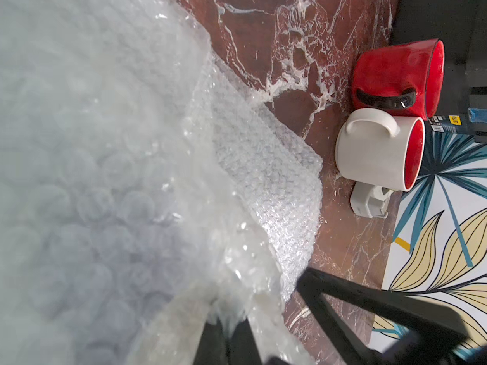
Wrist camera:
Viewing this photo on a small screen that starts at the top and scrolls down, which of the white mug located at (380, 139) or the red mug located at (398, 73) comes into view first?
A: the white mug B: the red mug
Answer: B
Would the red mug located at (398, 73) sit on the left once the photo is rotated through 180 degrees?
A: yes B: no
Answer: A
